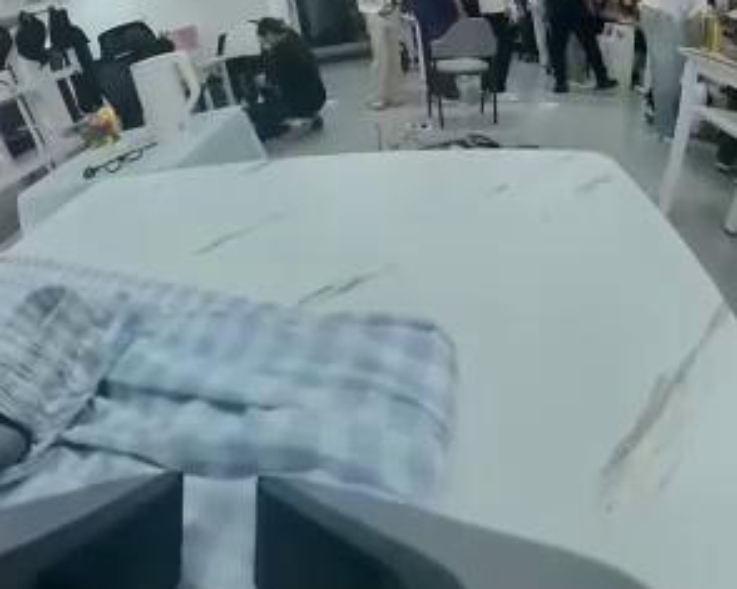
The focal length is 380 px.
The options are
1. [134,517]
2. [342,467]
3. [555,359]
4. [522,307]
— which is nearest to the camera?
[134,517]

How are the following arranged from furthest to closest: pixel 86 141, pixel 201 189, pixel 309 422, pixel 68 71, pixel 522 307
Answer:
pixel 68 71 → pixel 86 141 → pixel 201 189 → pixel 522 307 → pixel 309 422

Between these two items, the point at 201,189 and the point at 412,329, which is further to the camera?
the point at 201,189

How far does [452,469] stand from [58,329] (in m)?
0.198

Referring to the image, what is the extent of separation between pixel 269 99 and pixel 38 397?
310.3 centimetres

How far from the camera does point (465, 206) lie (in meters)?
0.325

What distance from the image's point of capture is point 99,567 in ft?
0.185

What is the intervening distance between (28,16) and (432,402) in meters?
2.469

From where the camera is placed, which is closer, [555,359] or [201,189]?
[555,359]

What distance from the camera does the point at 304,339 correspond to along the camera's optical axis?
0.193 m

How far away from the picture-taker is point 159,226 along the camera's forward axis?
1.108 feet

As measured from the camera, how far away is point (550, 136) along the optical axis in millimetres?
2680

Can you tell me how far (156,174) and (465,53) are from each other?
2867 mm

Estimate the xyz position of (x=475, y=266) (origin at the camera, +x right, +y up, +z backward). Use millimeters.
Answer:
(71, 18, -262)

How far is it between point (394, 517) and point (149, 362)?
0.148 m

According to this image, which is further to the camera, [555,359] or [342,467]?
[555,359]

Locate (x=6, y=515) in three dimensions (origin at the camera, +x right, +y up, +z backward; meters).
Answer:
(-0.070, -0.049, -0.047)

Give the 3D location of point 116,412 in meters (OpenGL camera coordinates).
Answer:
(-0.116, -0.059, -0.148)

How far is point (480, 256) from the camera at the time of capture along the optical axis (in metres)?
0.270

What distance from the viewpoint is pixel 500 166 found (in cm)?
38.6

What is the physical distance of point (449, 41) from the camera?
252.9 centimetres

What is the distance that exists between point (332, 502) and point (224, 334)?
12.9 centimetres

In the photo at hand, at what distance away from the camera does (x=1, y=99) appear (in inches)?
44.64
